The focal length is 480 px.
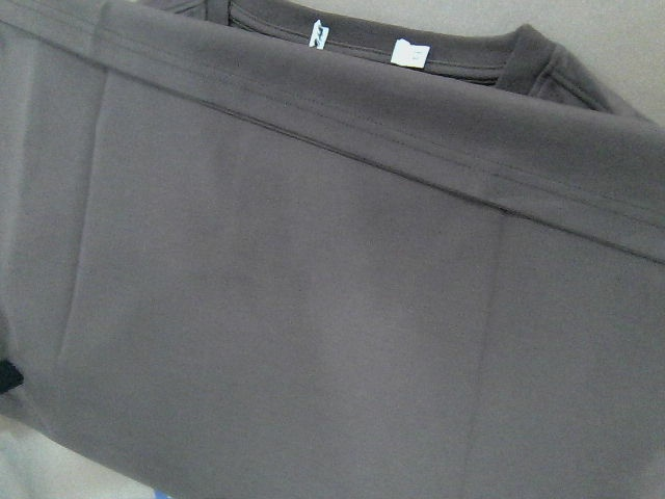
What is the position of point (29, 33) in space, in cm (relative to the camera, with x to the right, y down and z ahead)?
(-20.3, -14.3, 31.9)

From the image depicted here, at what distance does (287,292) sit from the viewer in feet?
0.99

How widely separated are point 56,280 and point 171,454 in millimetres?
152

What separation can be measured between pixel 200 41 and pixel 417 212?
0.16m

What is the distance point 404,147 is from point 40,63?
0.835ft

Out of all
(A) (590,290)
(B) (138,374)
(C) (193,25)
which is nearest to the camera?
(A) (590,290)

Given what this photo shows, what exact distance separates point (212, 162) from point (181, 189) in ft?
0.09

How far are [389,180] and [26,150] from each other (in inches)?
9.87

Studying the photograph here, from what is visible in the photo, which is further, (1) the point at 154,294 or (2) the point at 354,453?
(1) the point at 154,294

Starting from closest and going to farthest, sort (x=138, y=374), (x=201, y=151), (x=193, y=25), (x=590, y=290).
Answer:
(x=590, y=290) → (x=193, y=25) → (x=201, y=151) → (x=138, y=374)

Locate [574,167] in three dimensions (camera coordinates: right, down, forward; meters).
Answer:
(0.120, -0.040, 0.240)

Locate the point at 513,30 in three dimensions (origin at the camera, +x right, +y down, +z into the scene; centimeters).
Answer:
(9.5, -11.4, 25.3)

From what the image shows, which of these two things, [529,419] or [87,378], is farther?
[87,378]

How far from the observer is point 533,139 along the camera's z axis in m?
0.24

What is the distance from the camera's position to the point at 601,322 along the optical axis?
25.9 centimetres

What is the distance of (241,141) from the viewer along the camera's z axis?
0.998 ft

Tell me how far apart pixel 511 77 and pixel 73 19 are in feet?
0.90

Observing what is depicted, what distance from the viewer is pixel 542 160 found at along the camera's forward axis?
24.4 centimetres

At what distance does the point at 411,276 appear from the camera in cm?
28.2

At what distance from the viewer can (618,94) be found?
24.2 cm

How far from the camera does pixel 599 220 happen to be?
24.3 cm

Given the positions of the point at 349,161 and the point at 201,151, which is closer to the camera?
the point at 349,161

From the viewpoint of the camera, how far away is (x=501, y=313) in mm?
271
